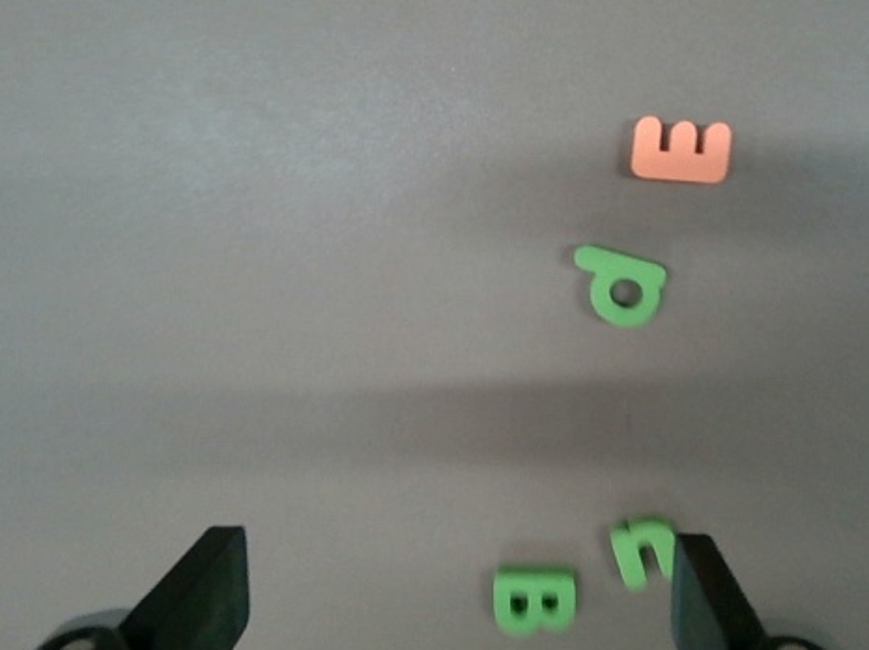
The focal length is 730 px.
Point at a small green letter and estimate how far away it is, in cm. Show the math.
Position in the image: (531, 598)
Edges: (494, 602), (574, 602)
Size in the image = 574 - 494 = 80 px
Actual size ≈ 3.1 cm
Distance = focal length × actual size / size in the image = 730 × 3.1 / 80 = 28.3 cm
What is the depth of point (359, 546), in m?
0.283
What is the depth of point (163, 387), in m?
0.275
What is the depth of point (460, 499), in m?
0.278
